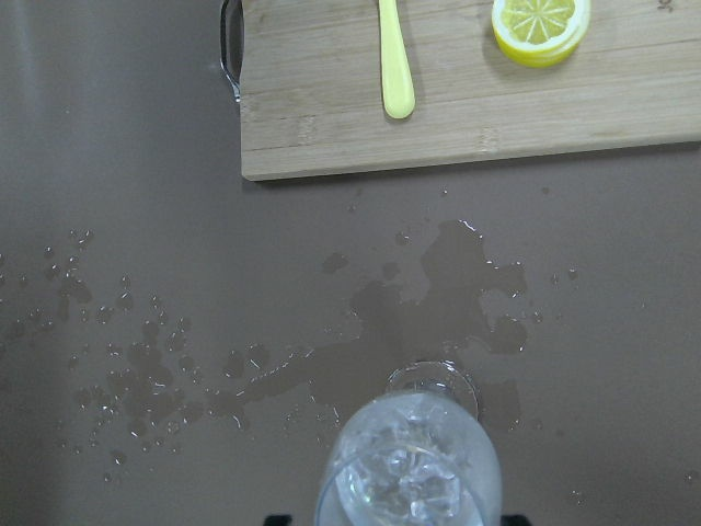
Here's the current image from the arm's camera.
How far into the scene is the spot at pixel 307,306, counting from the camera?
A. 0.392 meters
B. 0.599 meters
A

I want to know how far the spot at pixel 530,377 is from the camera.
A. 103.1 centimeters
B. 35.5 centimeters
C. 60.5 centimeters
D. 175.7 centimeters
B

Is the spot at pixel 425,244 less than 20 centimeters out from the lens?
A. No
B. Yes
A

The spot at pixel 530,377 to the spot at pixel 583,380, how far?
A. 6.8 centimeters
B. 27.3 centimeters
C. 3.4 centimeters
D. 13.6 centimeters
C

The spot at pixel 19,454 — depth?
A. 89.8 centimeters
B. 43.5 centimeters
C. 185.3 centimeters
B

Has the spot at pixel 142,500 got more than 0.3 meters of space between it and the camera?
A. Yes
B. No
A

